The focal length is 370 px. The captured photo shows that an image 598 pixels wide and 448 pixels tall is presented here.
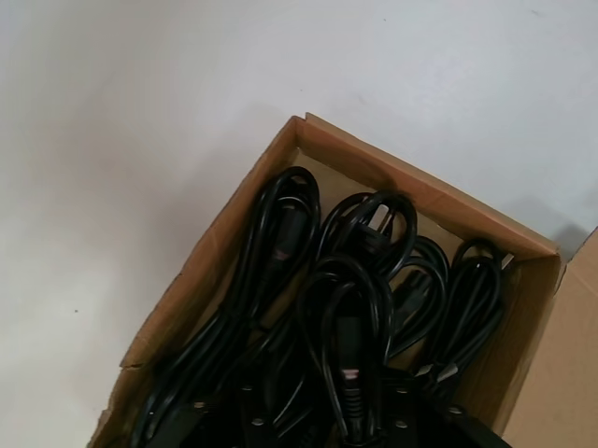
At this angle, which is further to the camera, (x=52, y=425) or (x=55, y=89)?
(x=55, y=89)

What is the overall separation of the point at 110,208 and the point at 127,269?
0.148 ft

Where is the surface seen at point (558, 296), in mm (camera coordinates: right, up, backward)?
(152, -41, -213)

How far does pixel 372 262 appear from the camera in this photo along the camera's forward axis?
231 mm

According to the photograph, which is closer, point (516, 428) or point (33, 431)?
point (516, 428)

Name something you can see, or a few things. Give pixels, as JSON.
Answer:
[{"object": "black bundled cables", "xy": [345, 317]}]

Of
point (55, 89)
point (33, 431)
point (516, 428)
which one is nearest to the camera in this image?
point (516, 428)

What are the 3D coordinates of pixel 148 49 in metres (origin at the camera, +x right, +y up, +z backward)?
(-0.116, 0.134, -0.274)

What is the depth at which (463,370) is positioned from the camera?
226 mm

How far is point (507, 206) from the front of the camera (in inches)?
10.85

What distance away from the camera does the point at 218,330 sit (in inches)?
8.66

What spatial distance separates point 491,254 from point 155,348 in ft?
0.739

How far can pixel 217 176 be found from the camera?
0.267 metres

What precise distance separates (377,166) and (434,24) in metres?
0.155

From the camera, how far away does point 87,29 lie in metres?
0.272

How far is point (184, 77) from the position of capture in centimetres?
27.4

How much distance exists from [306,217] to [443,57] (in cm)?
17.9

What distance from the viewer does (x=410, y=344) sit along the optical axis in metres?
0.237
